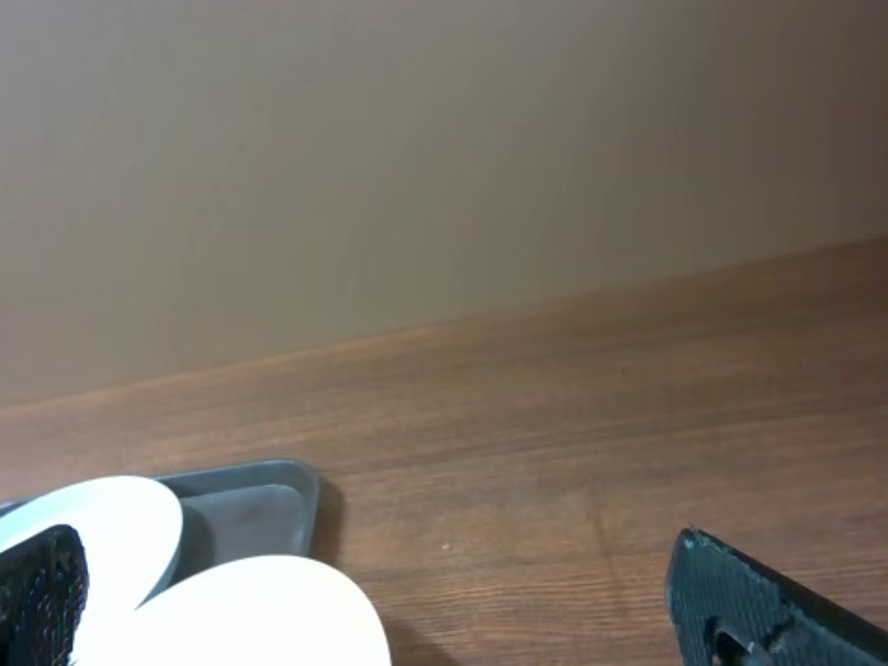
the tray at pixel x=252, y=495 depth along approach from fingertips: 26.9 centimeters
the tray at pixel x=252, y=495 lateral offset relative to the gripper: left by 9.0 centimeters
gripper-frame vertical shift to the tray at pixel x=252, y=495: down by 21.0 centimeters
